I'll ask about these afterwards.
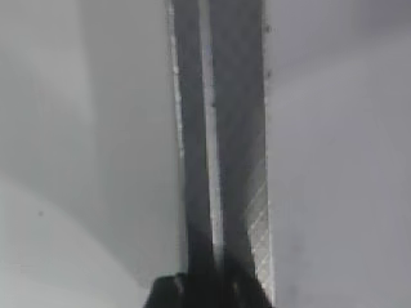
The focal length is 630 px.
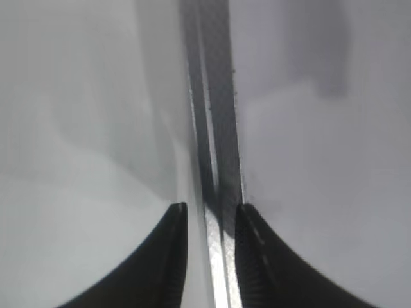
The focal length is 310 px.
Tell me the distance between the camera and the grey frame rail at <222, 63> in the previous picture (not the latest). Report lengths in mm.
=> Roughly 112mm.
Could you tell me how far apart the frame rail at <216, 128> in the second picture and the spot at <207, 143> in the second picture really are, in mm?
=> Somewhere around 7mm.
